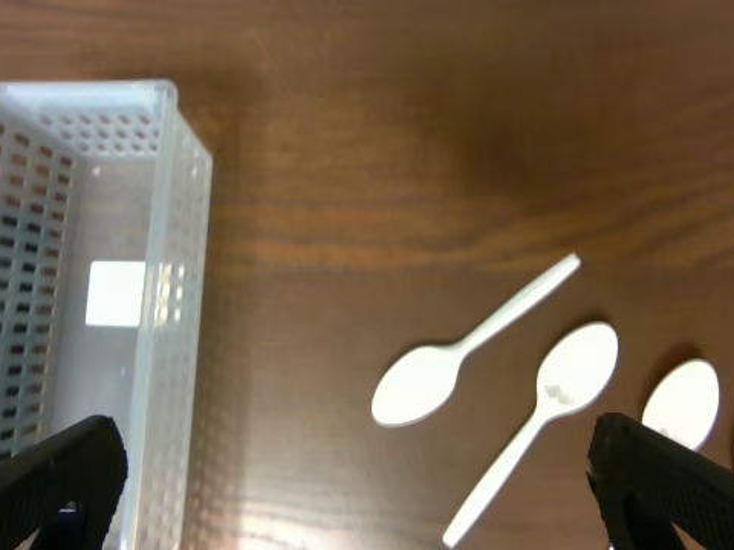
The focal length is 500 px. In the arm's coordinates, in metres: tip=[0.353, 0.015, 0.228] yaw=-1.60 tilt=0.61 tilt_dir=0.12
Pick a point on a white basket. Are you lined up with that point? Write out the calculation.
White basket: pixel (84, 190)
Where the gripper would land if it went straight down: (383, 387)
Error right in the image ≈ -0.222 m
Error up in the image ≈ 0.140 m
Image right, in the arm's axes = (cos(yaw), sin(yaw)) = (cos(-1.60), sin(-1.60)) = (-0.029, -1.000)
Image up, in the arm's axes = (-sin(yaw), cos(yaw)) = (1.000, -0.029)
Move = error right × image right + error up × image up = -0.222 × (-0.029, -1.000) + 0.140 × (1.000, -0.029) = (0.146, 0.218) m
Goal = tip + move = (0.353, 0.015) + (0.146, 0.218) = (0.499, 0.233) m
Length of the move = √(0.146² + 0.218²) = 0.262 m
Lined up (within 0.02 m)? 0.262 ≥ 0.02, so no
